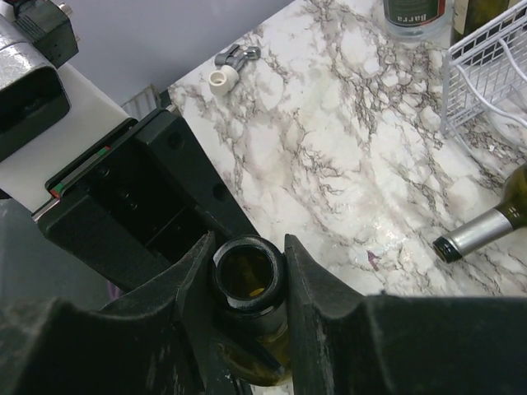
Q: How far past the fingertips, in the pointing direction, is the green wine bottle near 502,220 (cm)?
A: 10.3 cm
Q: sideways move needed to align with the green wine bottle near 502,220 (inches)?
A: right: 9.3 in
